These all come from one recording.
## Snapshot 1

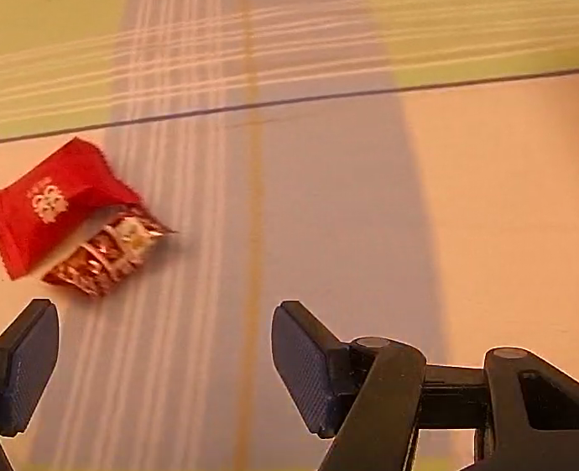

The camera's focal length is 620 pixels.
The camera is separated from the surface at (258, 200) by 265 millimeters.
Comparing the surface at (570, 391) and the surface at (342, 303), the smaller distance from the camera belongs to the surface at (570, 391).
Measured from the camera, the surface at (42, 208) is 247 millimeters away.
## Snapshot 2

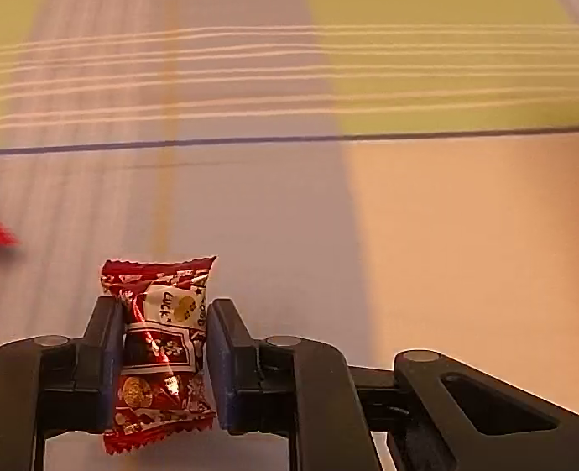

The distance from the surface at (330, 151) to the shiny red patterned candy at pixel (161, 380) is 136 millimeters.
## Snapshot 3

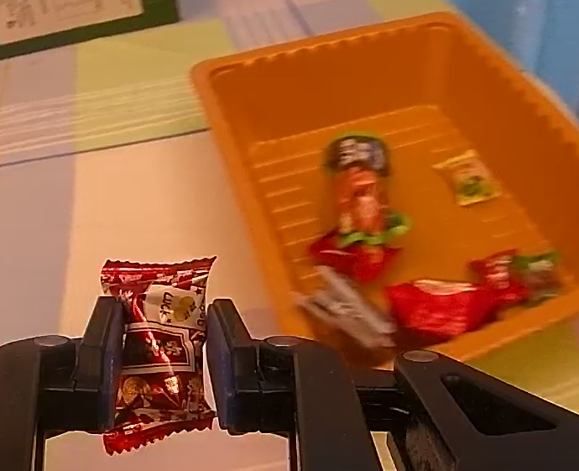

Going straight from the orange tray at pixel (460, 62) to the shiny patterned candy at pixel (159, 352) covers 380 millimeters.
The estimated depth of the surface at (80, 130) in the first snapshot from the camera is 304 millimeters.
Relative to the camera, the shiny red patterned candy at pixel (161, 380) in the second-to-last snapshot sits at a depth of 130 millimeters.
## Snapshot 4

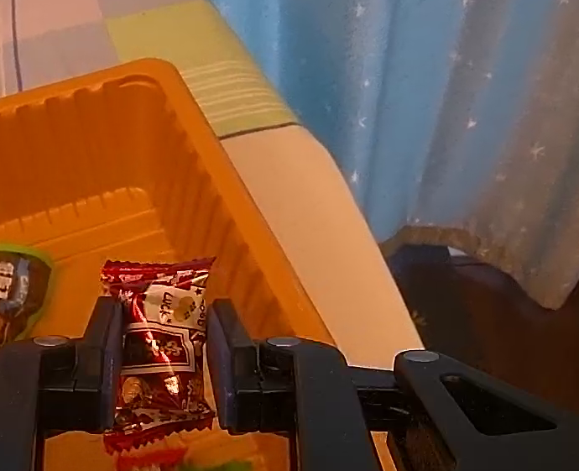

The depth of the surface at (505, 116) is 988 millimeters.
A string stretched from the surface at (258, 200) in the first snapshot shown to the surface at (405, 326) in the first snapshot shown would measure 84 millimeters.
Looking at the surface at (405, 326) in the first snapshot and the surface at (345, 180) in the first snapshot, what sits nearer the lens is the surface at (405, 326) in the first snapshot.
